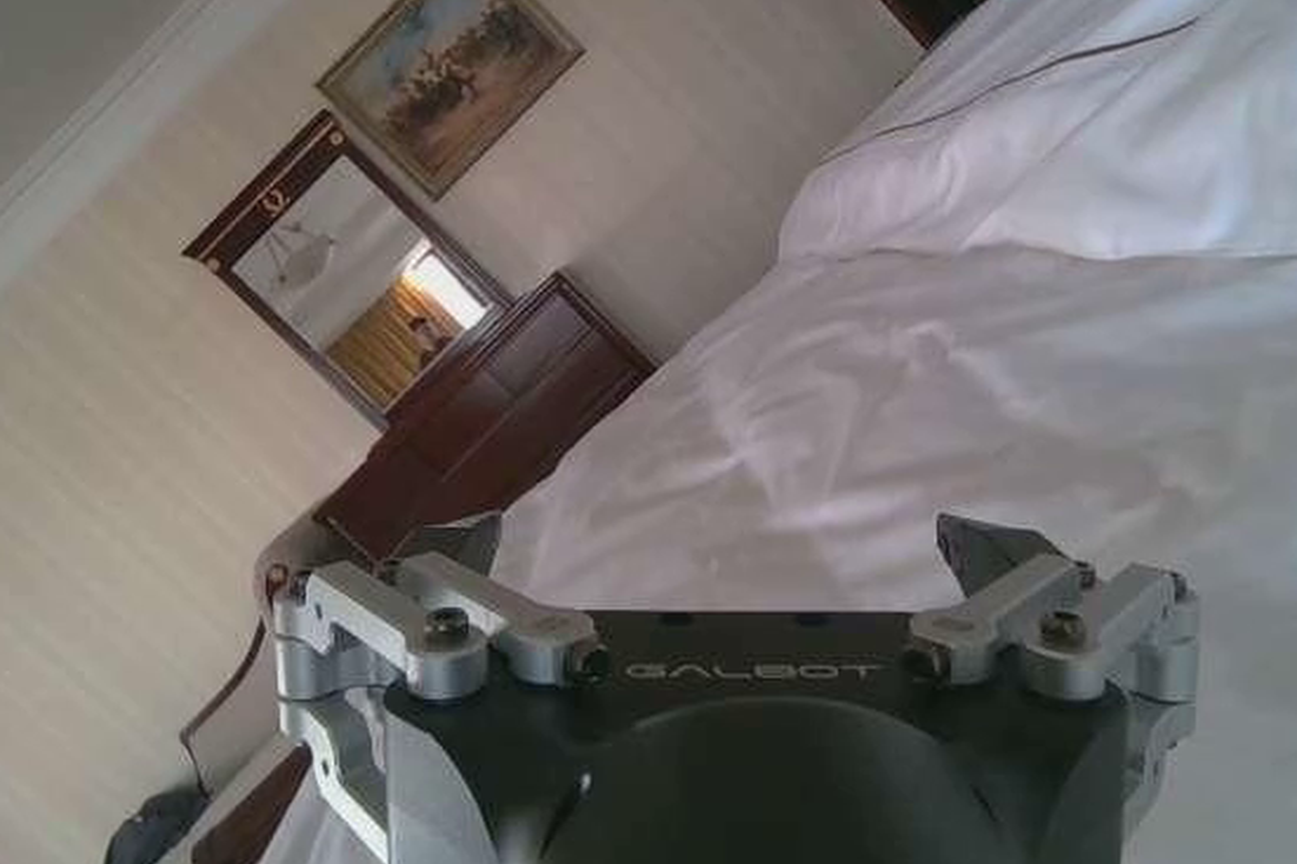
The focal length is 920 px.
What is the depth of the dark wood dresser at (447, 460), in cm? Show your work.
Physical size ≈ 112.9 cm
Edges: (360, 546), (599, 314)
Size in the image = sqrt((599 - 360)^2 + (546 - 314)^2) = 333 px
Depth = focal length * physical size / size in the image = 920 * 112.9 / 333 = 311.9 cm
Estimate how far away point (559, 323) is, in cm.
307.7
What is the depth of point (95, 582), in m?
3.495
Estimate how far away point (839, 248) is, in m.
1.261
